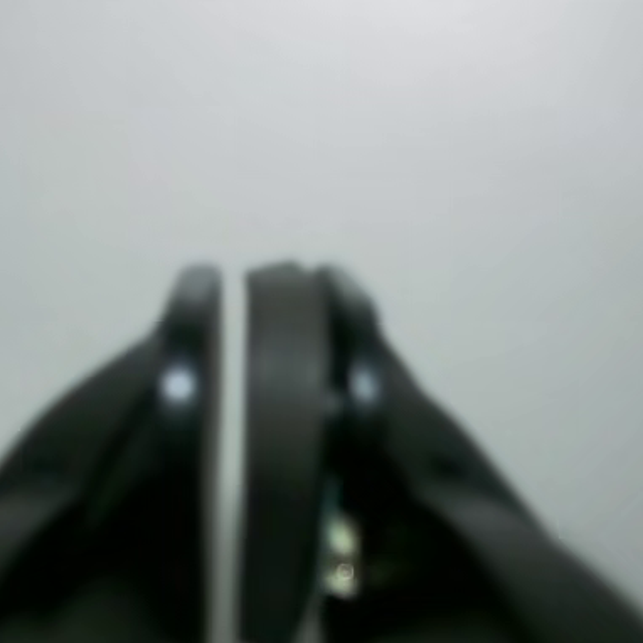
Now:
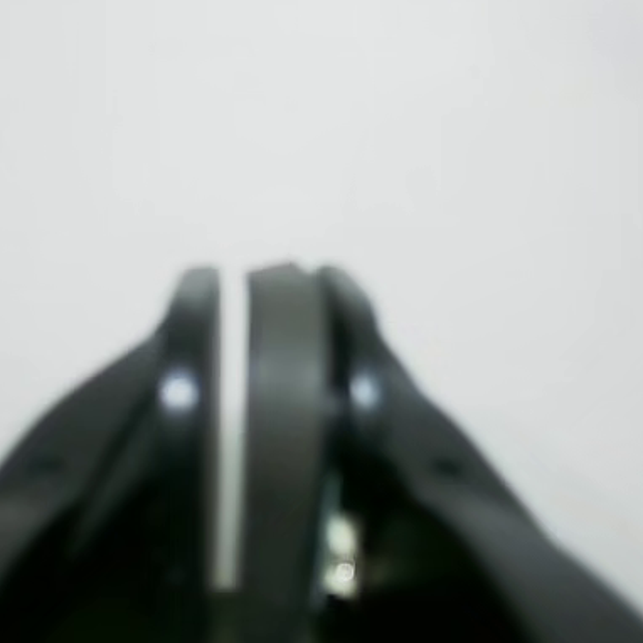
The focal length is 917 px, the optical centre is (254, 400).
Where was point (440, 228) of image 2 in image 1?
hidden
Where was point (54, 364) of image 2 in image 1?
out of view
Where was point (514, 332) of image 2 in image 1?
out of view
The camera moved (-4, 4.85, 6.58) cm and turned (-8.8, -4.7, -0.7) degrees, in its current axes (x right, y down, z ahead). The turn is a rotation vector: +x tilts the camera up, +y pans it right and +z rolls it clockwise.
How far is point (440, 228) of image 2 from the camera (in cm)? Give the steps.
Match in image 1: hidden, so can't triangulate
Estimated depth ≈ 15.1 cm
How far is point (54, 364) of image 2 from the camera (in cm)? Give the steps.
Match in image 1: out of view, so can't triangulate
Estimated depth ≈ 17.3 cm
